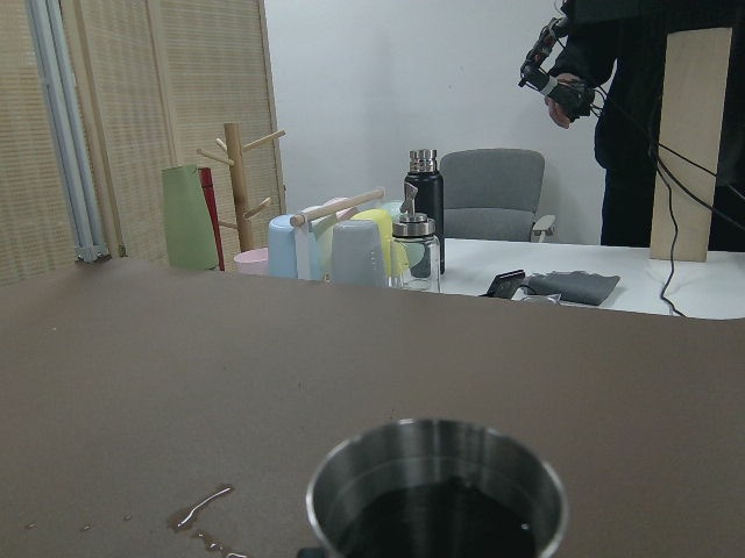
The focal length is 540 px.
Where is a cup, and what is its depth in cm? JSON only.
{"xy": [431, 487], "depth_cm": 12.5}
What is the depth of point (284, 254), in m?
0.706
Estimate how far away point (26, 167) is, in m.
1.211
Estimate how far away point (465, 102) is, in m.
2.370
